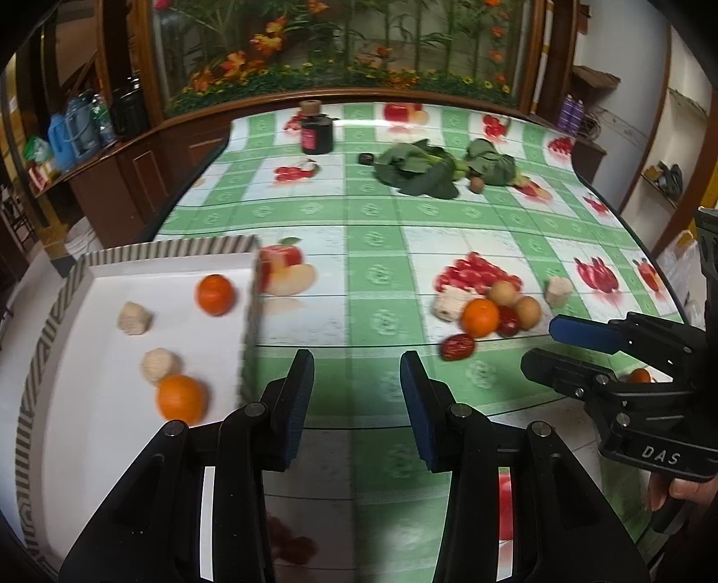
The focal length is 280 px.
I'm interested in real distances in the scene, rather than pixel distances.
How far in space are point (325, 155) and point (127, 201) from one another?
1.217 metres

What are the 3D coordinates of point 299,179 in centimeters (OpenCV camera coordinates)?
(-7.8, -15.7, 35.4)

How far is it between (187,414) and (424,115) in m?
0.577

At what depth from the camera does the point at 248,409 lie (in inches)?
3.01

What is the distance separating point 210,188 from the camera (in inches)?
13.78

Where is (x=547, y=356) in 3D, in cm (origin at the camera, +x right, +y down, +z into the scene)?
(9.6, 3.2, 11.2)

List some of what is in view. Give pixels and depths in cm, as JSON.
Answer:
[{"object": "dark jar", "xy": [317, 134], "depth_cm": 38.3}]

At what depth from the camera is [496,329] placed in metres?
0.198

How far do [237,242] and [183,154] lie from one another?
122.5 centimetres

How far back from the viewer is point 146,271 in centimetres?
21.7

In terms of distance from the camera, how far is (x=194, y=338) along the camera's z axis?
18.7cm

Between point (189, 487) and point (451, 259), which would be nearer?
point (189, 487)

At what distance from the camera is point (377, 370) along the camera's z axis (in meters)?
0.185

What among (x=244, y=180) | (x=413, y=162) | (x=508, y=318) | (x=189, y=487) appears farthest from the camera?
(x=244, y=180)

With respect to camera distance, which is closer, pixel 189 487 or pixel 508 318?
pixel 189 487

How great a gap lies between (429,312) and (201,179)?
393 millimetres

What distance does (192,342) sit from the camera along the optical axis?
185 mm

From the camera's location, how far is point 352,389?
0.575ft
